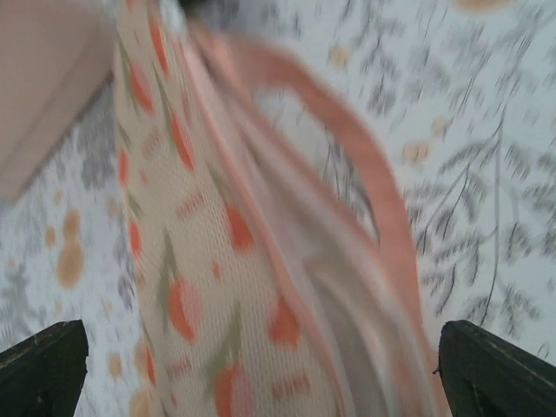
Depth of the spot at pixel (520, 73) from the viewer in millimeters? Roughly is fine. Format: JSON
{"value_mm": 199}

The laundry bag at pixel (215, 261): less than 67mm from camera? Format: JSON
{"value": false}

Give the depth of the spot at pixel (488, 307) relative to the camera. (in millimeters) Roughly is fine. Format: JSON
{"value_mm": 184}

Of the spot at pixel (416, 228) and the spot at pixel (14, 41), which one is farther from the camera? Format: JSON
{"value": "spot at pixel (14, 41)"}

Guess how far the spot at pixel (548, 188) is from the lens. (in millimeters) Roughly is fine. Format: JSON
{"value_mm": 183}

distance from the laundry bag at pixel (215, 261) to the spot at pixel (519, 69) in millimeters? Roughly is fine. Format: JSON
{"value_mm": 183}

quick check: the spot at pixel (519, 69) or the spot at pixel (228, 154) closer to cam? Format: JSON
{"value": "spot at pixel (228, 154)"}

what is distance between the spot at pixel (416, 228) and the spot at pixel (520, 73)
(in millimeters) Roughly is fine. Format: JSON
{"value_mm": 95}

